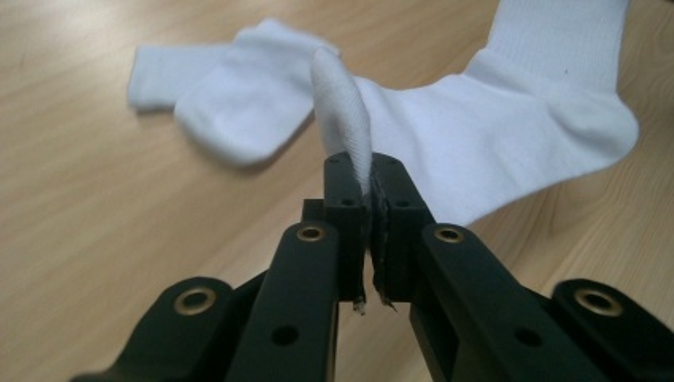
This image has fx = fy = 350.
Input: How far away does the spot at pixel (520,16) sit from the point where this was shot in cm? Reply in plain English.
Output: Roughly 20 centimetres from the viewpoint.
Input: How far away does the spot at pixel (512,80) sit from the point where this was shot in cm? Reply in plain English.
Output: Roughly 18 centimetres from the viewpoint.
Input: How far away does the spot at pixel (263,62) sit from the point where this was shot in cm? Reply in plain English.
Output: Roughly 25 centimetres from the viewpoint.
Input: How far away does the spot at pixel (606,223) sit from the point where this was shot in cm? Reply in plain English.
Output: Roughly 21 centimetres from the viewpoint.
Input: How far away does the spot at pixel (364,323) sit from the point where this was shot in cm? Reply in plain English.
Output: Roughly 17 centimetres from the viewpoint.
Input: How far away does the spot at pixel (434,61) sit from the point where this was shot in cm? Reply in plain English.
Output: Roughly 29 centimetres from the viewpoint.
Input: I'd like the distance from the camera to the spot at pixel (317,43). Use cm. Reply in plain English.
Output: Somewhere near 25 centimetres.
